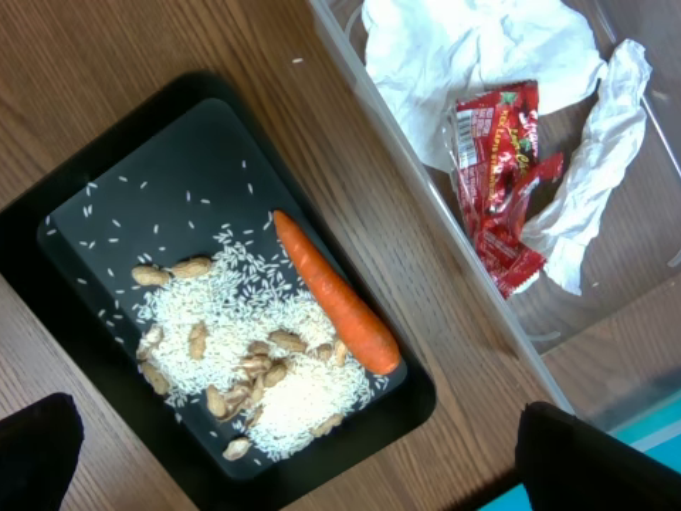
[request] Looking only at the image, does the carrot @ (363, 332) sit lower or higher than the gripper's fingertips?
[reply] higher
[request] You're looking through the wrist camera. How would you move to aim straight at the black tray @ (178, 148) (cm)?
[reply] left: 8.4 centimetres, up: 0.1 centimetres
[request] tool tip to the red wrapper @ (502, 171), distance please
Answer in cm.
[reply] 25.4 centimetres
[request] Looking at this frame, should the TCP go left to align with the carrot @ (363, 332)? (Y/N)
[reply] N
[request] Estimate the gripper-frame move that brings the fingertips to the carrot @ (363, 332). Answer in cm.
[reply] right: 4.2 centimetres, down: 11.1 centimetres, forward: 18.8 centimetres
